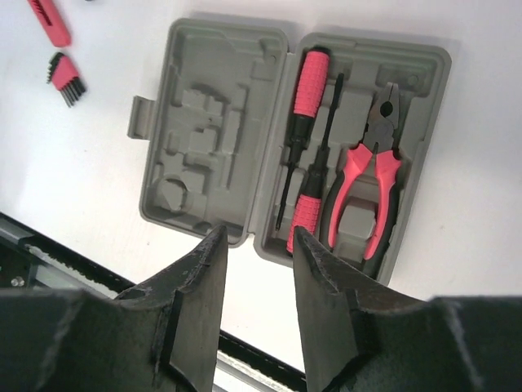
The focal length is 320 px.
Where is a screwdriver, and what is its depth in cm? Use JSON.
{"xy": [314, 71], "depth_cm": 26.6}
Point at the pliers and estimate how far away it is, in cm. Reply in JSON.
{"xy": [378, 140], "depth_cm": 25.8}
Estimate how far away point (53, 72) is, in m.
0.377
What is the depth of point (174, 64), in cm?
31.6
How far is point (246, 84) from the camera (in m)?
0.305
